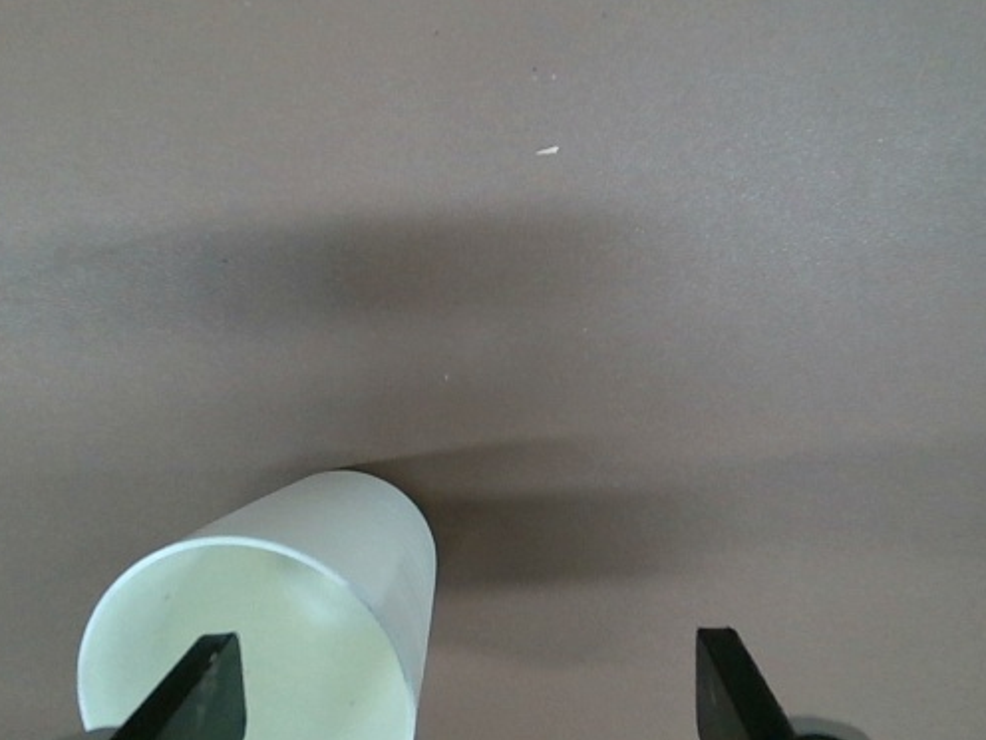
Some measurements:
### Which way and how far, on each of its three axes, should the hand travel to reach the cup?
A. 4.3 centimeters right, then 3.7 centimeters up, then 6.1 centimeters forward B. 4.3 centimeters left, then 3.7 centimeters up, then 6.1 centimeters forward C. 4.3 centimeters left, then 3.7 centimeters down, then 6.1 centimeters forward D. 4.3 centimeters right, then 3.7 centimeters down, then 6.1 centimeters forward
C.

